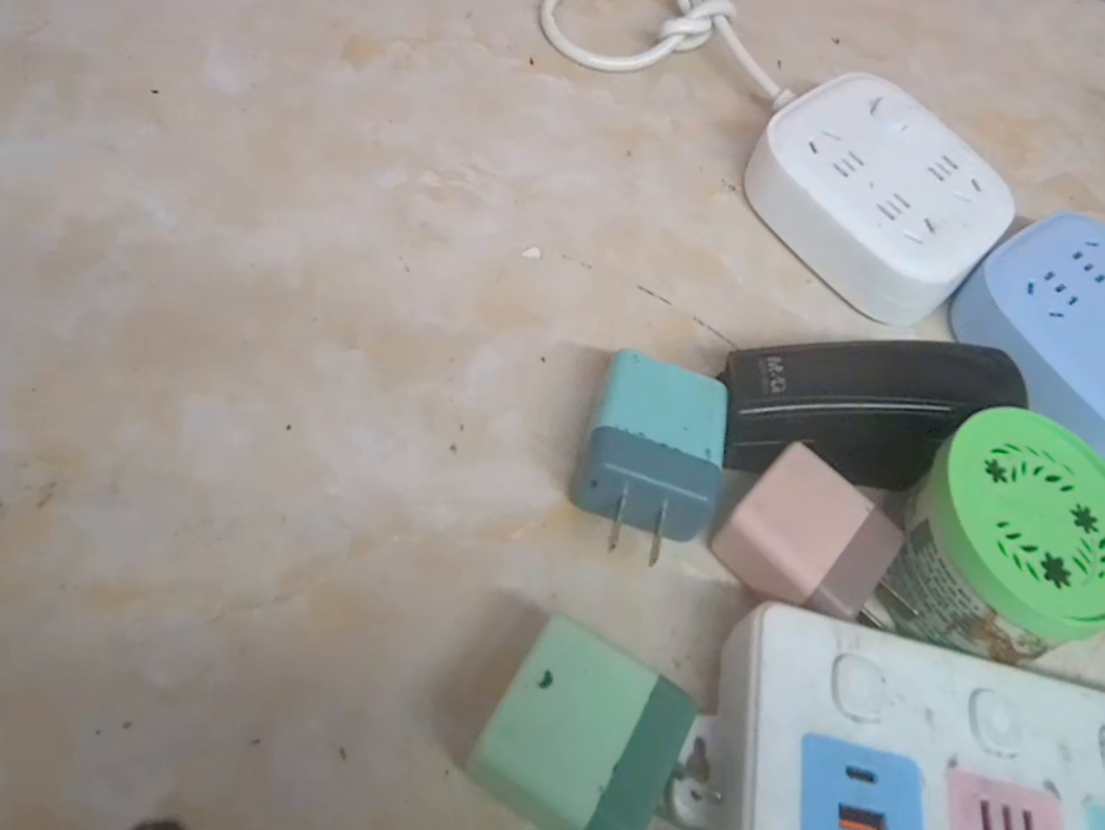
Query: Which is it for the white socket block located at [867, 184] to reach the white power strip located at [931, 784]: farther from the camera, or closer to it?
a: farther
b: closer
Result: b
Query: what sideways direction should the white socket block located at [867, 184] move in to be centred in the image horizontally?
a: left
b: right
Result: a
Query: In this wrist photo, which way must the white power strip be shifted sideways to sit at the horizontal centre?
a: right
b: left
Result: b
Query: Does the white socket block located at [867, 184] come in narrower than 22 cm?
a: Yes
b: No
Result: a
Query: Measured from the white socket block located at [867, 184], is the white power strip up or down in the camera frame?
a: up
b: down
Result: b
